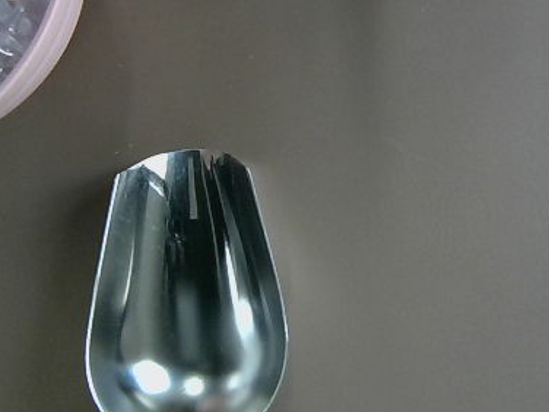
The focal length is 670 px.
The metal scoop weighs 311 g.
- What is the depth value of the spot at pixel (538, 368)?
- 35.4 cm, roughly.
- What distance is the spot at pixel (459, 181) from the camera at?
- The camera is 35.3 cm from the spot at pixel (459, 181).
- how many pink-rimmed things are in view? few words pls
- just one
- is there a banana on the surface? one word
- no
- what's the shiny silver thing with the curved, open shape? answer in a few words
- a metal scoop
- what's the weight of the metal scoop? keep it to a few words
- 311 g
